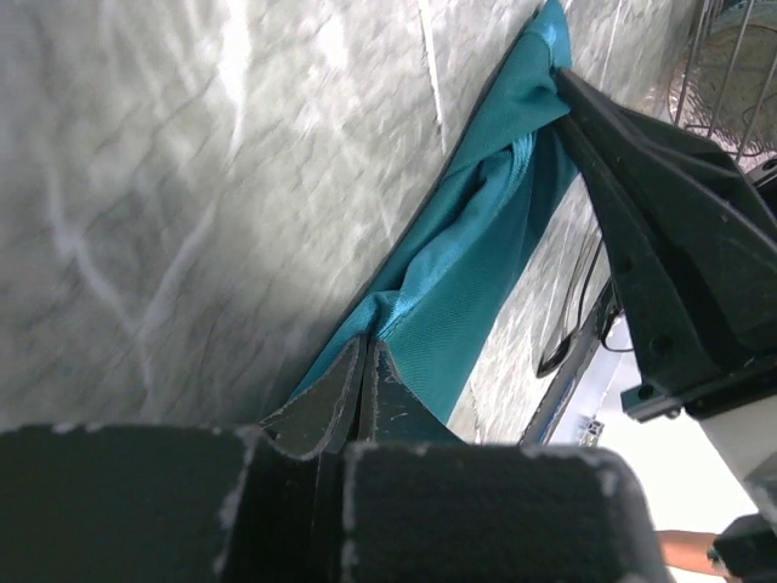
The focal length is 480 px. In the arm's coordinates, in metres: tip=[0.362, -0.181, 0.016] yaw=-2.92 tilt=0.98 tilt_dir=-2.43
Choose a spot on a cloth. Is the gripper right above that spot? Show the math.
Cloth: at (432, 303)
Spot straight below the gripper: (348, 341)
Offset right in the image: about 0.036 m
Offset up in the image: about 0.002 m
Image right, in the arm's axes = (cos(yaw), sin(yaw)) = (cos(-2.92), sin(-2.92)) = (-0.976, -0.220)
Image up, in the arm's axes = (-sin(yaw), cos(yaw)) = (0.220, -0.976)
Move = offset right * image right + offset up * image up = 0.036 * (-0.976, -0.220) + 0.002 * (0.220, -0.976) = (-0.035, -0.010) m
New position = tip + move = (0.362, -0.181) + (-0.035, -0.010) = (0.327, -0.191) m
Distance to move = sqrt((-0.035)^2 + (-0.010)^2) = 0.036 m
Lined up (within 0.02 m)? 0.036 >= 0.02, so no
